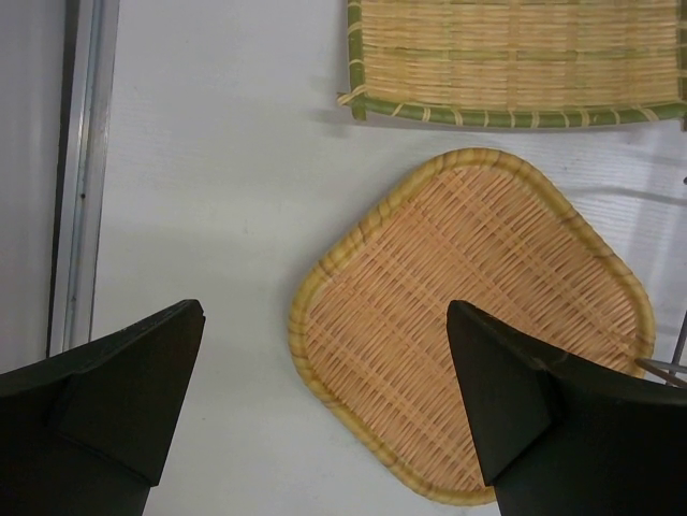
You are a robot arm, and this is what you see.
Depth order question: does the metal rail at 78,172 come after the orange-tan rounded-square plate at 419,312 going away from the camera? Yep
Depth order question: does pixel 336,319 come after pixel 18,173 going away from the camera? Nope
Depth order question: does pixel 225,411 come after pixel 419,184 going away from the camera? Yep
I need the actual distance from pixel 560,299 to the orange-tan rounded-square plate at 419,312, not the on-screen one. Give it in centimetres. I get 9.2 cm.
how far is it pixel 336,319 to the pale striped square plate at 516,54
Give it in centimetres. ~20.3 cm
